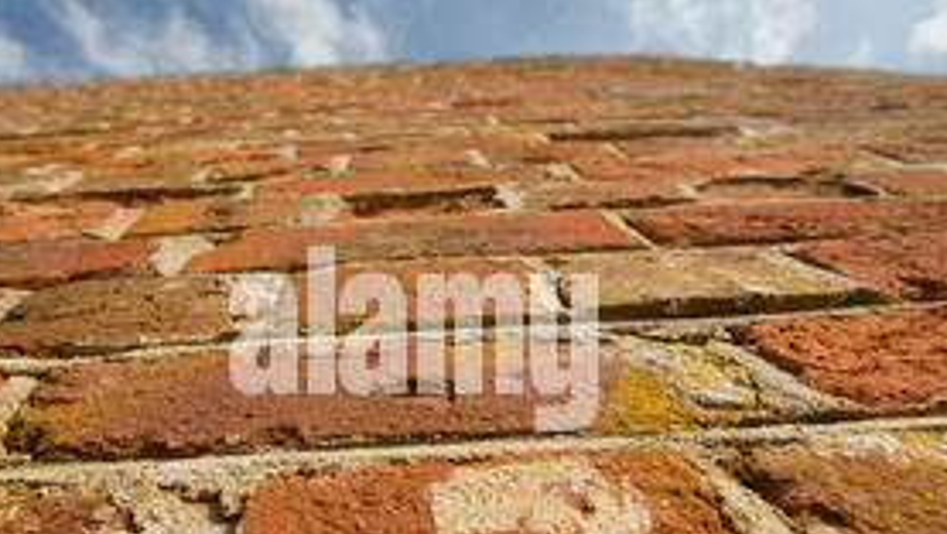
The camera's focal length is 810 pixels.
The red brick at (237, 415) has a depth from the camera of 9 in.
